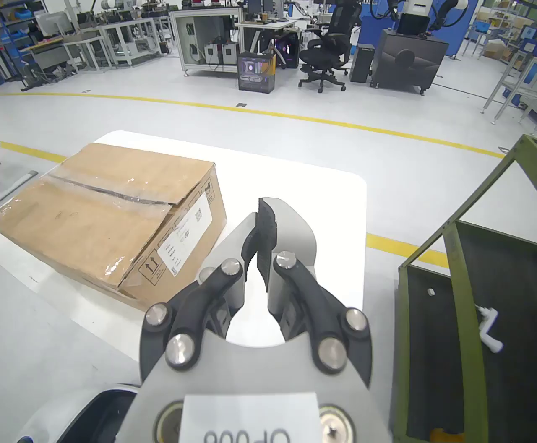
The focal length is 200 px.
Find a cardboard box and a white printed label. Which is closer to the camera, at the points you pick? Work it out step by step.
Cardboard box: at (126, 222), depth ~ 27.7 cm
White printed label: at (181, 242), depth ~ 32.4 cm
Compare the depths: 27.7 < 32.4
Closer to the camera: cardboard box
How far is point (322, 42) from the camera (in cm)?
264.1
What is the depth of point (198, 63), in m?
3.078
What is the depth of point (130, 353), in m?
0.312
